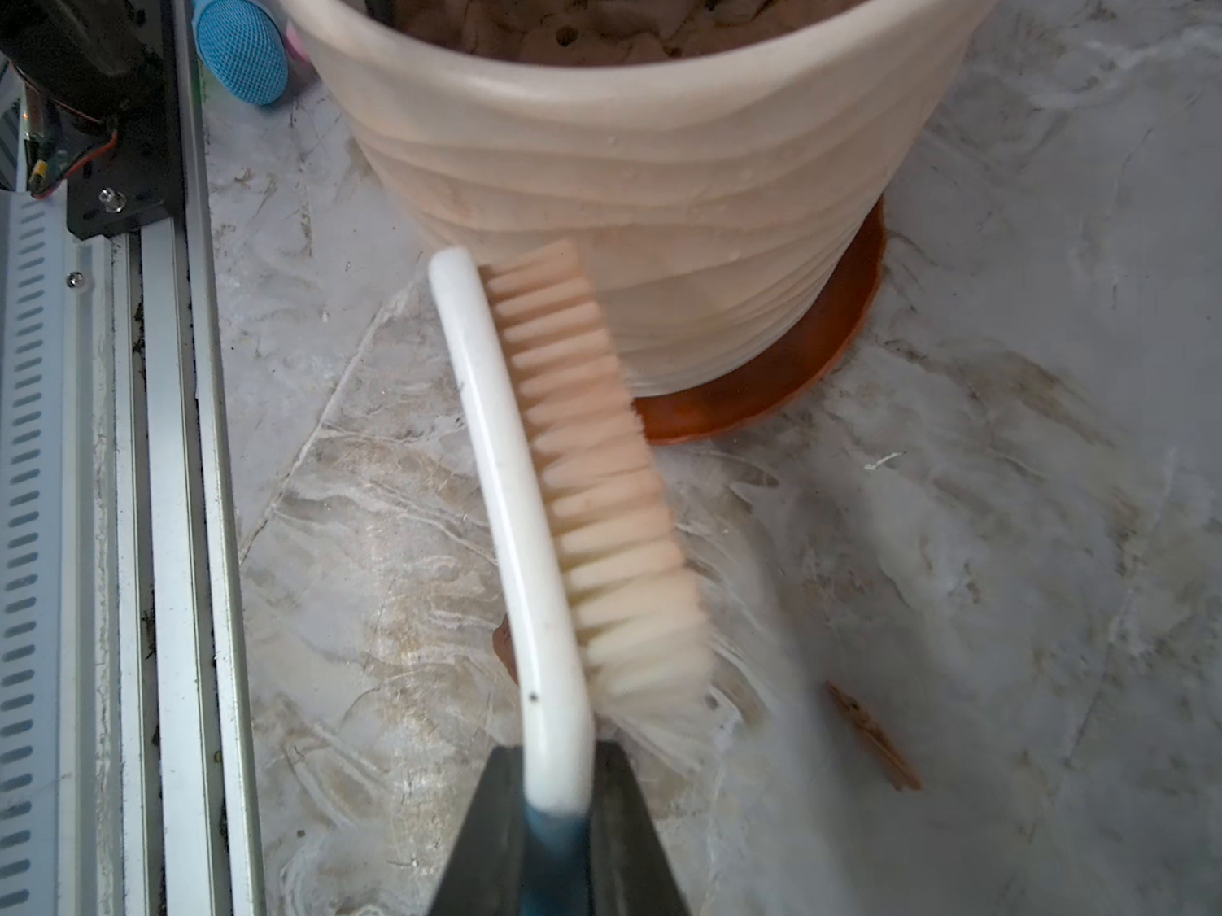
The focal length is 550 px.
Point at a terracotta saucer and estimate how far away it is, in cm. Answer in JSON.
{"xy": [804, 349], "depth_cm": 24.7}
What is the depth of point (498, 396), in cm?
8.9
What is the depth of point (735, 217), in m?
0.129
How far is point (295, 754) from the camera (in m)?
0.242
